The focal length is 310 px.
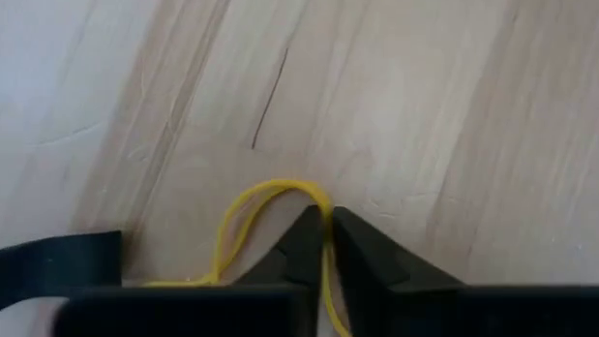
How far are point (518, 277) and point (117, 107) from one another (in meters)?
0.14

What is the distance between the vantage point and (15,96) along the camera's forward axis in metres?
0.10

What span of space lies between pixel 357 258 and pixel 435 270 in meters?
0.02

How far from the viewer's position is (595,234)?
4.02 inches

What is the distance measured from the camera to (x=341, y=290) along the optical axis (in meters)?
0.10

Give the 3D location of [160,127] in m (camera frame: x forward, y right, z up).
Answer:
(0.097, -0.043, 0.013)

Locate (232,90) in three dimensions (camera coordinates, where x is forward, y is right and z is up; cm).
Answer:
(10.1, -2.1, 2.5)

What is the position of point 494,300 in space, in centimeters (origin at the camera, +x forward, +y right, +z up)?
(3.4, 2.1, -1.4)

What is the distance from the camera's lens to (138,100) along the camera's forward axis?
0.10 m

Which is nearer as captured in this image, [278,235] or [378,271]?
[378,271]

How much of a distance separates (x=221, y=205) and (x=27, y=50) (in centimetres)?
8.1

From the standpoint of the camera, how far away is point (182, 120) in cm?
9.7

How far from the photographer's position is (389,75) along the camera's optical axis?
0.332ft

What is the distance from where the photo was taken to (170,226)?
9.6 centimetres

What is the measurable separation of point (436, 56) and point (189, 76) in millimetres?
80

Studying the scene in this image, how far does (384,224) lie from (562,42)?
0.08 metres

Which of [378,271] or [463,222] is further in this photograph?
[463,222]

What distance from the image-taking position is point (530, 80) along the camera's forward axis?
10.1cm

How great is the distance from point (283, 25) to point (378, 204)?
2.54 inches

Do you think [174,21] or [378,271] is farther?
[174,21]

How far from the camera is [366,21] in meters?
0.10
